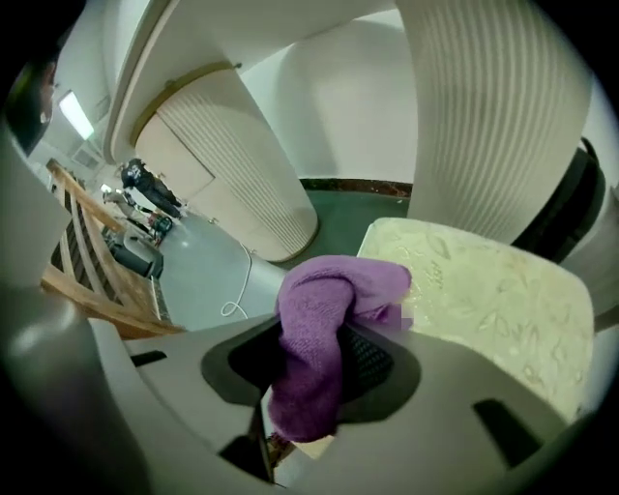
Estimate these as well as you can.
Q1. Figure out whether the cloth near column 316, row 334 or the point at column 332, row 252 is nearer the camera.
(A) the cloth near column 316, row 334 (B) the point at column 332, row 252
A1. A

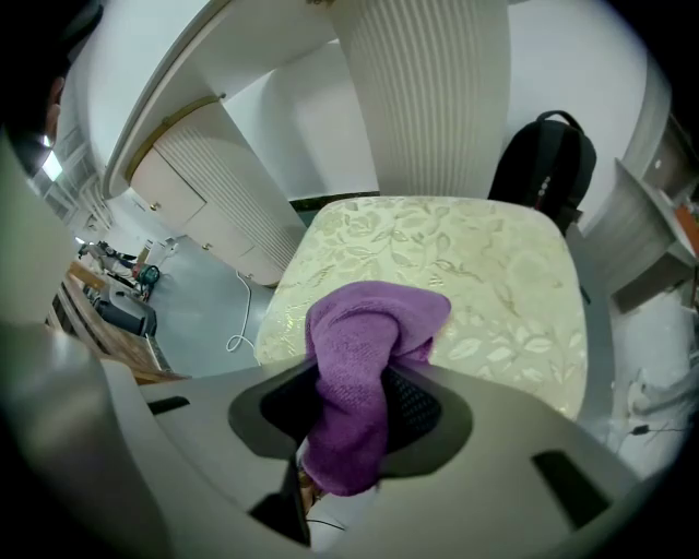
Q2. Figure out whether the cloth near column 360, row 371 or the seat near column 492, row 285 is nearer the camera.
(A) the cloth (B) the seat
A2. A

